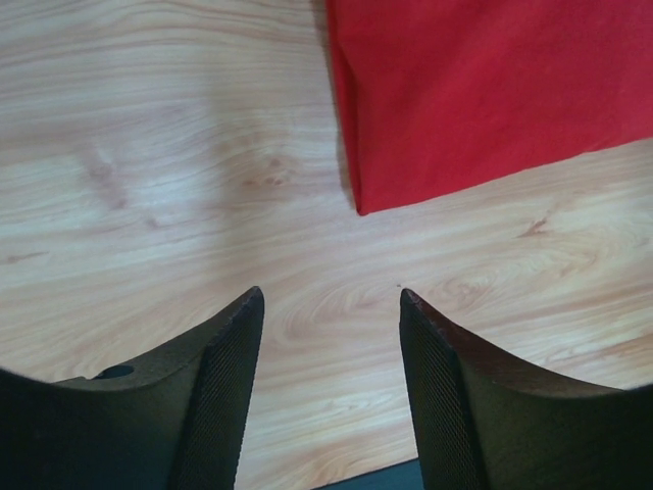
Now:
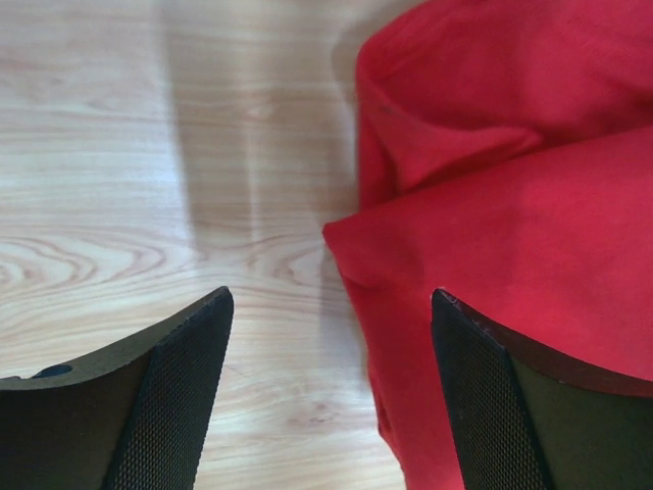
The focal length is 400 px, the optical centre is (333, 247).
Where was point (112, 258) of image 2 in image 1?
out of view
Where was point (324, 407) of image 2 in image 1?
[279, 164]
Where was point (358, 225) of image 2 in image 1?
out of view
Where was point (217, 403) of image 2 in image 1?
[167, 160]
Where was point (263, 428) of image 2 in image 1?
[220, 193]
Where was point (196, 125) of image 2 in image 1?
out of view
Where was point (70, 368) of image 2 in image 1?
on the gripper
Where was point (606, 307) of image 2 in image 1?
out of view
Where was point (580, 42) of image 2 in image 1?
out of view
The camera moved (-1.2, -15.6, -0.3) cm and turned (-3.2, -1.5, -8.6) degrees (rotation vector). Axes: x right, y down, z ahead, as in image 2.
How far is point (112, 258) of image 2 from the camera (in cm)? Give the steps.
In image 1: out of view, so can't triangulate
Estimated depth ≈ 17.0 cm
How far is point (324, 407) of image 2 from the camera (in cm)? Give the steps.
In image 1: (279, 164)
Lens distortion: small
With the camera's turn undone = (279, 164) rotated by (3.2, 1.5, 8.6) degrees = (304, 134)
Disparity in y = 134 - 407 = -273 px
Pixels from centre = 134 - 247 = -113 px
Depth = (focal length × move down - pixels from centre × move ahead) / disparity = (400 × (-15.6) - (-113) × (-0.3)) / (-273) = (-6240 - 33.9) / (-273) = -6273.9 / (-273) = 23.0 cm
